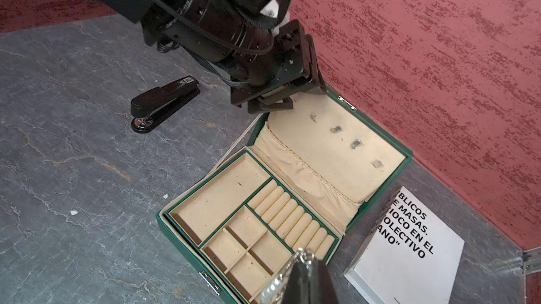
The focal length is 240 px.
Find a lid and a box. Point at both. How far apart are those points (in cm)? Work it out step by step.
Lid: pixel (333, 159), depth ≈ 40.1 cm
Box: pixel (285, 197), depth ≈ 41.0 cm
Offset across the image ≈ 10.0 cm
Depth offset = 41.0 - 40.1 = 0.9 cm
Total distance = √(offset across the image² + depth offset²) = √(10.0² + 0.9²) = 10.0 cm
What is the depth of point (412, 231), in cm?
47.0
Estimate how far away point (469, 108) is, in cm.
55.2
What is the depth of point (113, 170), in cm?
39.7
